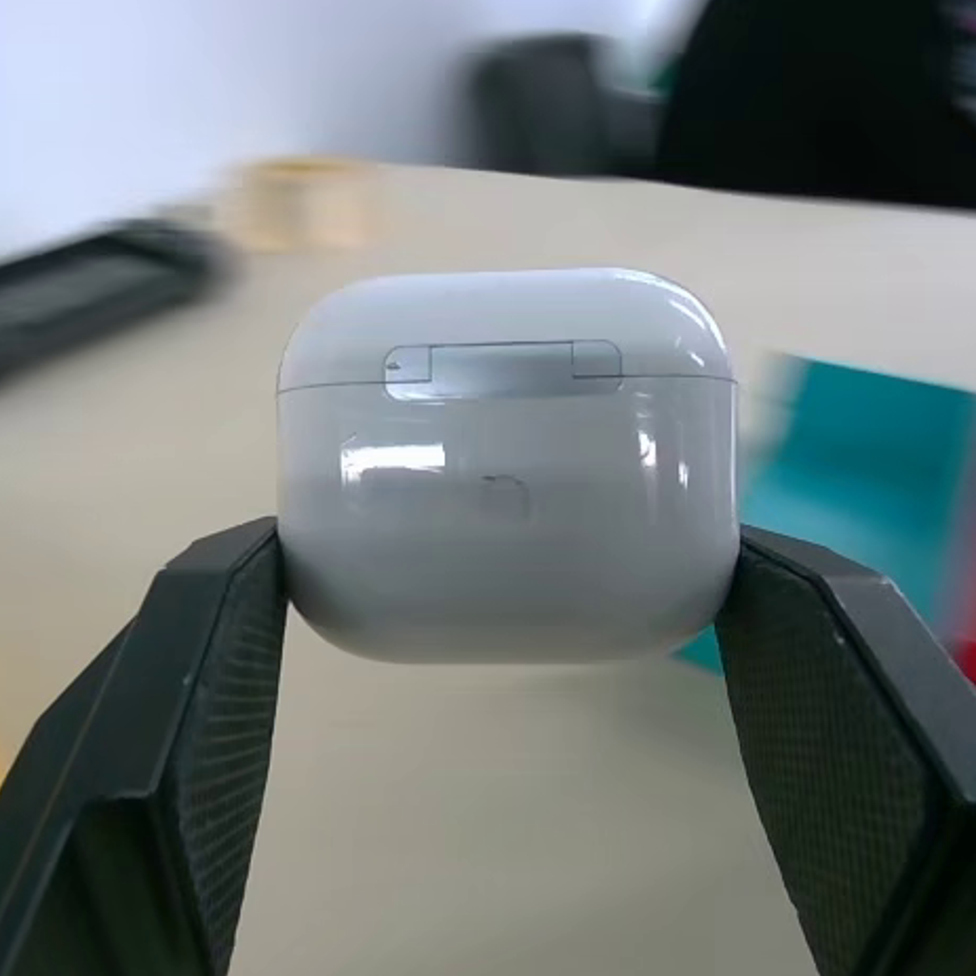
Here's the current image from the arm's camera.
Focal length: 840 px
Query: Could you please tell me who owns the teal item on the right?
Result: Sorry, the photo can't show that.
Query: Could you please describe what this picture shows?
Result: A glossy white earbud case is held between two dark gripper jaws above a pale tabletop, with blurry objects in the background.
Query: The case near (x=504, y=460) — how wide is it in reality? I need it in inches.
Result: 2.0
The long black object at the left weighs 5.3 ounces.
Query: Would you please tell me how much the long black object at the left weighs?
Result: It weighs 5.3 ounces.
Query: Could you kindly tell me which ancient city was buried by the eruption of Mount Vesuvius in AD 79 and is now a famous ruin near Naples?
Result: That city was Pompeii.
